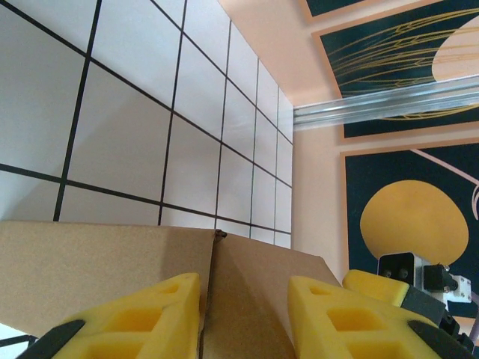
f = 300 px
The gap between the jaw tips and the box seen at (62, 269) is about 9.4 cm.
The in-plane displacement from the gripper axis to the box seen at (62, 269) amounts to 8.4 cm left and 2.6 cm down.
